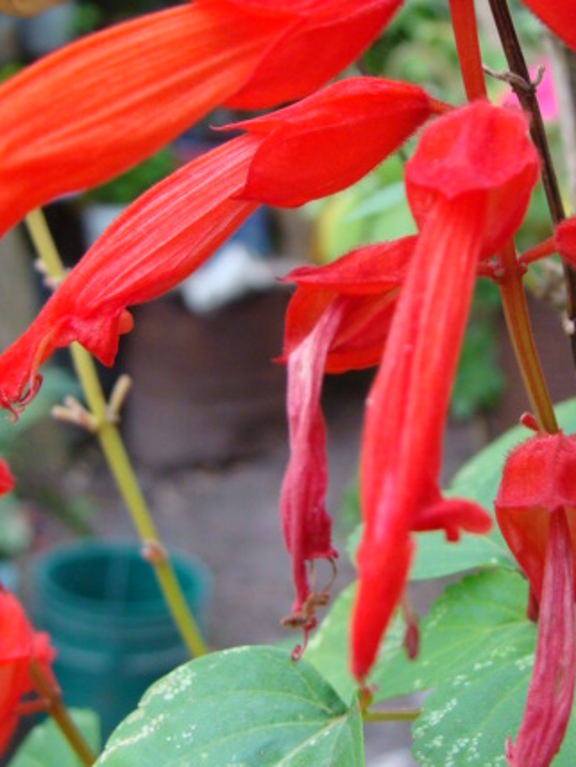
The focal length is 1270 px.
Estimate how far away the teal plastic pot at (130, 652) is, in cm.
62.4
